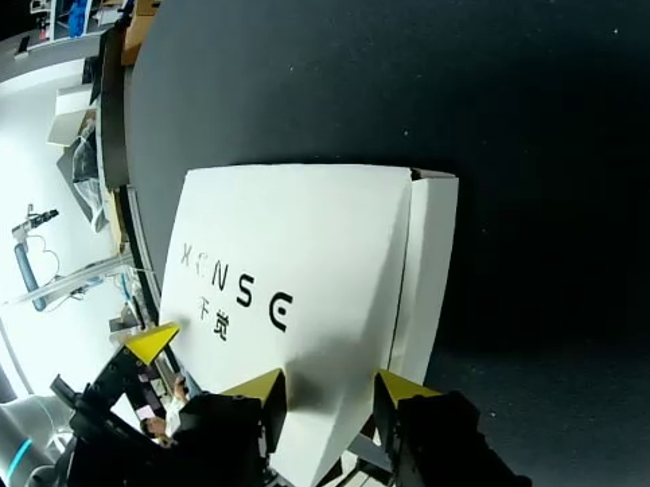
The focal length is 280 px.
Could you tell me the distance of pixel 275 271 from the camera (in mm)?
134

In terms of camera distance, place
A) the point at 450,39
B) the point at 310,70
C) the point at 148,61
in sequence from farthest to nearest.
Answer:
the point at 148,61
the point at 310,70
the point at 450,39

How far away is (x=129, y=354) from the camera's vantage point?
18.6 cm

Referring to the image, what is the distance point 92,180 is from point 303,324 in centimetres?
304.7

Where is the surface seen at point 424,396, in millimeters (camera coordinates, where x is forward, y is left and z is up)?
(76, -32, -48)

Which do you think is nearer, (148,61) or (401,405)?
(401,405)

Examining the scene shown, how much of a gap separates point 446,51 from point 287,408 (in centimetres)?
17.5

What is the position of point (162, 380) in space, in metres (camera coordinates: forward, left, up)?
(2.413, 1.758, -1.433)

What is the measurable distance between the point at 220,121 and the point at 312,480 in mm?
284

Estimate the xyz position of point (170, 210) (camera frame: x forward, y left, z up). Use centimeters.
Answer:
(40.4, 24.7, 5.6)

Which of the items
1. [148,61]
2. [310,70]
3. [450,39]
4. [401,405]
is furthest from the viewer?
[148,61]

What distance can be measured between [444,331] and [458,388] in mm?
37

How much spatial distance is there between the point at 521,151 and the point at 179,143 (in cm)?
36.4

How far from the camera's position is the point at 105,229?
2.297m

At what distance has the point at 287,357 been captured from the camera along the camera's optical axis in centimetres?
12.3

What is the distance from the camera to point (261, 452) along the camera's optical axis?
0.068 meters

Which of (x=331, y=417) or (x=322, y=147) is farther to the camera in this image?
(x=322, y=147)

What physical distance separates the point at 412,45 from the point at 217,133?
19.9 centimetres

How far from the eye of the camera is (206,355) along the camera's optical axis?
176mm

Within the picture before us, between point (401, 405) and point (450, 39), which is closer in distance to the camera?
point (401, 405)

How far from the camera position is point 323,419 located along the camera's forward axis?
4.15 inches

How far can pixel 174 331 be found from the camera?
20.8 cm

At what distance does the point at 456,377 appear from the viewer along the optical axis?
0.131 m
